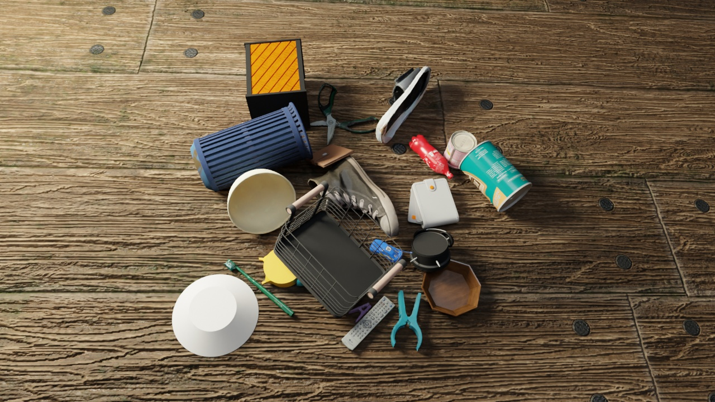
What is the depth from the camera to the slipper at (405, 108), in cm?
131.8
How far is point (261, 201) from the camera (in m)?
1.096
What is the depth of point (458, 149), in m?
1.231
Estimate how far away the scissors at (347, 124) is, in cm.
133.4
